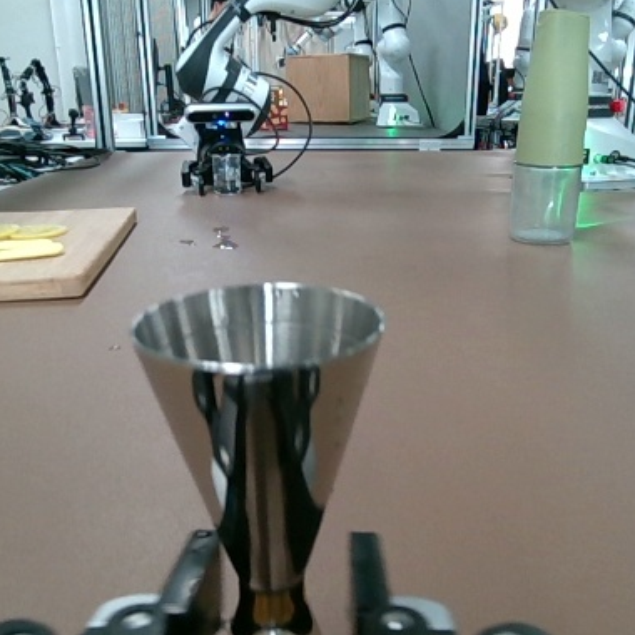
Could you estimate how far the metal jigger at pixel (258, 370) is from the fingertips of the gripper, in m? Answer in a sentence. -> The distance separating the metal jigger at pixel (258, 370) from the fingertips is 0.079 m.
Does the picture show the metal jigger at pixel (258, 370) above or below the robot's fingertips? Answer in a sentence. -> In the picture, the metal jigger at pixel (258, 370) is above the robot's fingertips.
